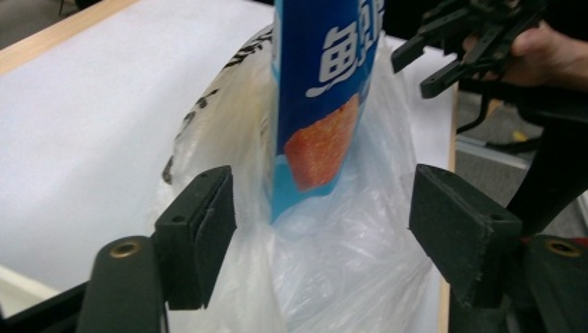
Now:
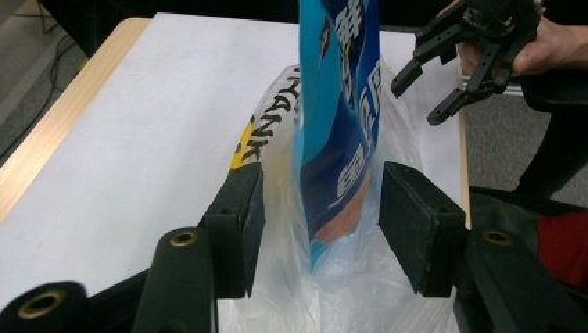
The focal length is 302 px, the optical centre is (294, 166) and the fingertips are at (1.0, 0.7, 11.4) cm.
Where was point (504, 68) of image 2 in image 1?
[504, 44]
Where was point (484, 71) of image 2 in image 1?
[484, 47]
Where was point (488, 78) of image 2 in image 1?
[487, 55]
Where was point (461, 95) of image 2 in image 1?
[457, 66]
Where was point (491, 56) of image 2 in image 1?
[493, 35]
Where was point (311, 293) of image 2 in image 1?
[265, 238]
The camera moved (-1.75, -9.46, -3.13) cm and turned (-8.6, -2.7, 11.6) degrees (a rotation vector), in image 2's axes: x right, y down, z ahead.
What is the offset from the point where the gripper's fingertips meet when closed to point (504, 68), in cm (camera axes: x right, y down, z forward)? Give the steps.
In image 1: (504, 44)
Lens distortion: small
Without the rotation = (504, 44) rotated by (8.6, 2.7, -11.6) degrees = (508, -66)
Shift in y = -66 − 68 = -134 px
Pixels from centre = -66 − 166 = -232 px
Depth = (focal length × move down − pixels from centre × move ahead) / shift = (302 × (-9.46) − (-232) × (-3.13)) / (-134) = (-2856.92 − 726.16) / (-134) = -3583.08 / (-134) = 26.7 cm
Right of the camera ≈ 18.7 cm
Down from the camera ≈ -8.8 cm
From the fingertips = (right, down, depth) − fingertips = (18.7, -8.8, 26.7) − (1.0, 0.7, 11.4) = (17.7, -9.5, 15.3) cm
Would the fingertips close on that exact spot? no
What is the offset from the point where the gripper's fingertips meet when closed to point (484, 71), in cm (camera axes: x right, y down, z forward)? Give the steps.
In image 1: (484, 47)
Lens distortion: small
Without the rotation = (484, 47) rotated by (8.6, 2.7, -11.6) degrees = (486, -57)
Shift in y = -57 − 71 = -128 px
Pixels from centre = -57 − 166 = -223 px
Depth = (focal length × move down − pixels from centre × move ahead) / shift = (302 × (-9.46) − (-223) × (-3.13)) / (-128) = (-2856.92 − 697.99) / (-128) = -3554.91 / (-128) = 27.8 cm
Right of the camera ≈ 17.7 cm
Down from the camera ≈ -8.9 cm
From the fingertips = (right, down, depth) − fingertips = (17.7, -8.9, 27.8) − (1.0, 0.7, 11.4) = (16.7, -9.6, 16.4) cm
Would the fingertips close on that exact spot? no
